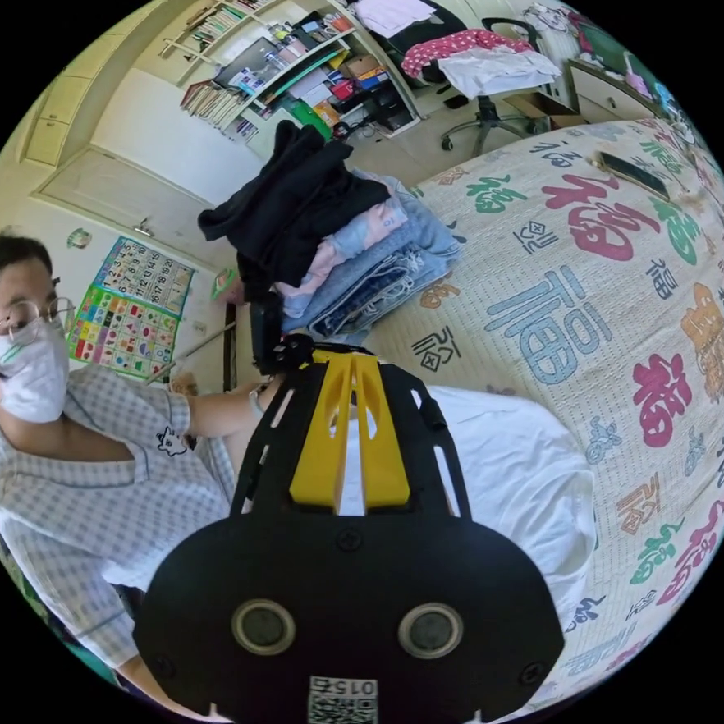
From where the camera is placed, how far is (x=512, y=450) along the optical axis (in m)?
0.222

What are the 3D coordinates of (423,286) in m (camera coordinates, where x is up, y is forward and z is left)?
(0.106, 0.311, -0.087)

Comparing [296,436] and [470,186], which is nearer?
[296,436]

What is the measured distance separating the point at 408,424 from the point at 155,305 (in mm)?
1663

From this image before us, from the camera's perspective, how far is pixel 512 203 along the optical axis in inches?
10.83

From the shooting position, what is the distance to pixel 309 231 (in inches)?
8.62

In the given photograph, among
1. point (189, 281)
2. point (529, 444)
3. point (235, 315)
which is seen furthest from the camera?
point (235, 315)

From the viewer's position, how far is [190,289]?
1306mm

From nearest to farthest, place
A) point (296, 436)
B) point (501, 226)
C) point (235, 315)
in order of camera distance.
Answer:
1. point (296, 436)
2. point (501, 226)
3. point (235, 315)

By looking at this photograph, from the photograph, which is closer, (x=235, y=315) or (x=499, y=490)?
(x=499, y=490)

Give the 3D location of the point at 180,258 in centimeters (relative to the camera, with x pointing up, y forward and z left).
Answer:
(76.8, 128.1, 133.8)

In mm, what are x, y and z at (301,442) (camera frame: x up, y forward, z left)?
(-27, 72, 20)

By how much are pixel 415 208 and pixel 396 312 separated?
156mm

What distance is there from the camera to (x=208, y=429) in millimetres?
396

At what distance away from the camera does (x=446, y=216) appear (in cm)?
33.3

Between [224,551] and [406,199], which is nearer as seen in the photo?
[224,551]

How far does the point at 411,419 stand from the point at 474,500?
237mm

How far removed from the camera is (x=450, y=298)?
0.302 metres

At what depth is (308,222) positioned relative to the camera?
214mm

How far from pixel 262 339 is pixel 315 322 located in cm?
7.7

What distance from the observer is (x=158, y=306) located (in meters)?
1.070

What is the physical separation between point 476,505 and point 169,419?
0.522 metres

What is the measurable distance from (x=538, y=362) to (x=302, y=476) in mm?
285
